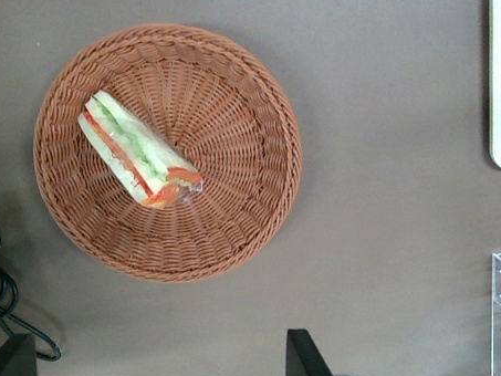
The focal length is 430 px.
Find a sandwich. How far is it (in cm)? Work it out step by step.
Pixel: (138, 149)
Endpoints: (116, 176), (155, 132)
Apparent span = sqrt((155 - 116)^2 + (176 - 132)^2) = 59 px
True span ≈ 6.1 cm
Distance from the camera = focal length * true span / apparent span = 430 * 6.1 / 59 = 44.5 cm
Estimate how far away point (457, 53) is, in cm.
49.3
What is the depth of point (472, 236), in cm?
57.7
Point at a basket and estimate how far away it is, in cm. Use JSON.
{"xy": [229, 208], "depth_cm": 53.6}
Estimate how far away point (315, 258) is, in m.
0.580
